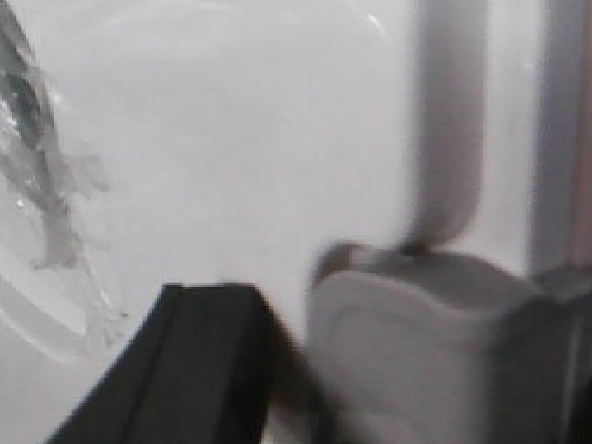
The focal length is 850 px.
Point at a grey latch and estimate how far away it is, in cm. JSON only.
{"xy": [453, 363], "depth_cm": 8.4}
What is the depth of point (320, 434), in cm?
10.4
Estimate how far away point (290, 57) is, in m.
0.098
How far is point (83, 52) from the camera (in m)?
0.115
